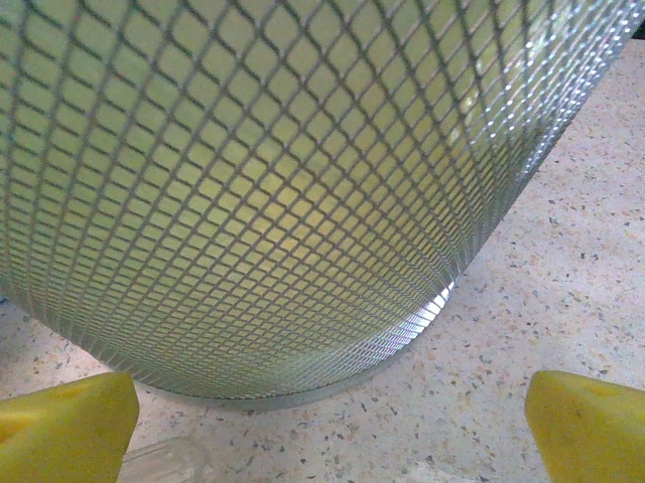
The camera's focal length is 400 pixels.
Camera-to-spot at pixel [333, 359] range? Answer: 11.9 cm
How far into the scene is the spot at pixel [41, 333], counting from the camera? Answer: 17.4 cm
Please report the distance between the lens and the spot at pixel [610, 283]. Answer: 19.6 cm
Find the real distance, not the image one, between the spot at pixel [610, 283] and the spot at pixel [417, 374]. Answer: 11.4 cm
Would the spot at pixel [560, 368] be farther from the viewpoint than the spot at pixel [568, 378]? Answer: Yes
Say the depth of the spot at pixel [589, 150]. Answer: 26.1 cm
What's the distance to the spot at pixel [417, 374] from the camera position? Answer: 16.6 cm
